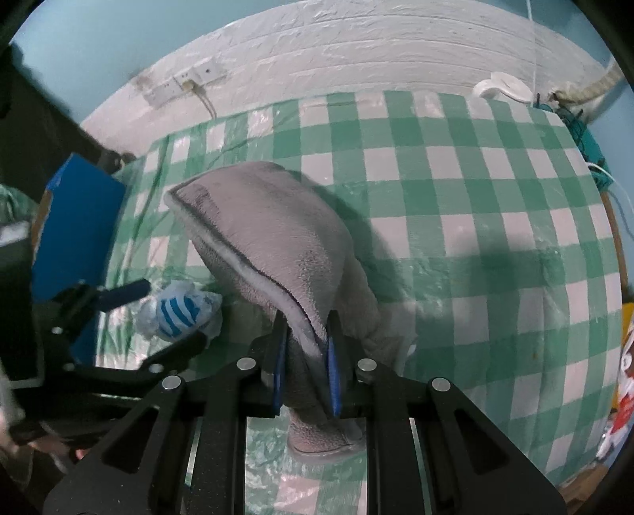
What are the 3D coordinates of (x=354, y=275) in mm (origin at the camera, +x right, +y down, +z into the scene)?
(29, 12, 146)

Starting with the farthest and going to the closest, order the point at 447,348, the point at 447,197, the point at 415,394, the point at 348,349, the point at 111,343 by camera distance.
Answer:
the point at 111,343 > the point at 447,197 > the point at 447,348 > the point at 348,349 > the point at 415,394

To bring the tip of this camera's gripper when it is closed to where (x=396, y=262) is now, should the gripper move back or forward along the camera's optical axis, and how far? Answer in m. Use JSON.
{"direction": "forward", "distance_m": 0.045}

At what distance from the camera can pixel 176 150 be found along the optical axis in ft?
0.869

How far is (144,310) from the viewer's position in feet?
0.561

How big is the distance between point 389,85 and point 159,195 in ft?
2.184

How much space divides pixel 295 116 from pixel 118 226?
268 mm

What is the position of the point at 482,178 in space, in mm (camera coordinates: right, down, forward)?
(155, -69, 168)

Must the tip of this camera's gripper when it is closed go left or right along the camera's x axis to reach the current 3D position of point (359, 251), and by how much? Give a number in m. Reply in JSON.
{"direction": "right", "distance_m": 0.039}

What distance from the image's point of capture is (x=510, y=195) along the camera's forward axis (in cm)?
15.5

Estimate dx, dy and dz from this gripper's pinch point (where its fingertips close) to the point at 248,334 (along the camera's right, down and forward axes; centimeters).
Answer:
(-4.8, 2.6, 5.6)

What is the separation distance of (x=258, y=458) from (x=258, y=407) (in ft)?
0.435

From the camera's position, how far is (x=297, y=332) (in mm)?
97

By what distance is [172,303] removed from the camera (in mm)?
162

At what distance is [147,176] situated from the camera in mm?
264

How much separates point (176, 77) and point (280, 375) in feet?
2.873

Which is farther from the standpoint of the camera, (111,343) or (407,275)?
(111,343)

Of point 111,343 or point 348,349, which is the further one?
point 111,343

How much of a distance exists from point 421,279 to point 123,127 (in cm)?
119.5

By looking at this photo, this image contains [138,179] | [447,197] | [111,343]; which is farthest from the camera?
[138,179]

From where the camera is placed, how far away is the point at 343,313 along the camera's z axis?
0.139 meters

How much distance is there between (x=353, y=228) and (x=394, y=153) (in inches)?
3.23

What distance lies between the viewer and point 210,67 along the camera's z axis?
0.526m

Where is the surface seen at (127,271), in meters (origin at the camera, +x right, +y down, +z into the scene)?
(-0.207, 0.017, 0.228)

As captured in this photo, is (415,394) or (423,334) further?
(423,334)

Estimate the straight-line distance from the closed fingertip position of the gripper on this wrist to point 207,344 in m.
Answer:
0.080

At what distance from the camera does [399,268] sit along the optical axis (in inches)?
6.81
